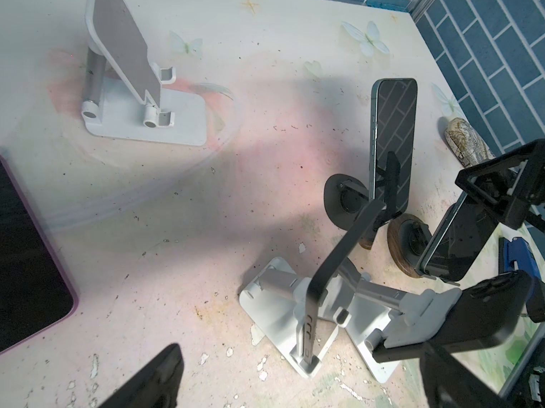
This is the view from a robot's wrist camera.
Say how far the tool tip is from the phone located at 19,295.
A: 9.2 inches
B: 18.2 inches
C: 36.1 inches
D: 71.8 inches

A: 9.2 inches

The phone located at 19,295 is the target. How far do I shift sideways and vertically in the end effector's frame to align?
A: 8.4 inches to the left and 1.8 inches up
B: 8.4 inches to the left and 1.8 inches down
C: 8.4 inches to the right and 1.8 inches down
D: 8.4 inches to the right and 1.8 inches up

B: 8.4 inches to the left and 1.8 inches down

